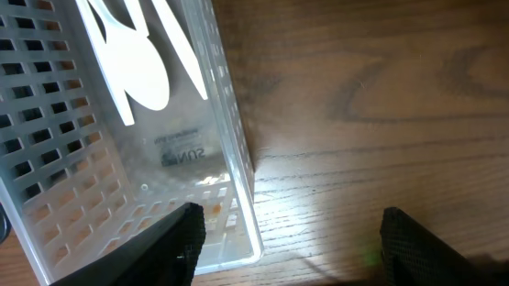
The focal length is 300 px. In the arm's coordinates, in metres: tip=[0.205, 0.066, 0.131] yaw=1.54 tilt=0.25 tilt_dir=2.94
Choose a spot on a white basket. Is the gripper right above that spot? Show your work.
White basket: pixel (80, 204)
Where the gripper would land: (283, 130)
Offset right in the picture ≈ -0.137 m
Offset up in the picture ≈ -0.041 m
Picture right, in the arm's axes = (cos(yaw), sin(yaw)) = (cos(1.54), sin(1.54)) = (0.031, 1.000)
Picture up, in the arm's axes = (-sin(yaw), cos(yaw)) = (-1.000, 0.031)
Move = offset right × picture right + offset up × picture up = -0.137 × (0.031, 1.000) + (-0.041) × (-1.000, 0.031) = (0.037, -0.138) m
Target = tip + move = (0.205, 0.066) + (0.037, -0.138) = (0.242, -0.072) m
Length of the move = √(0.037² + (-0.138)²) = 0.143 m
Lined up (within 0.02 m)? 0.143 ≥ 0.02, so no
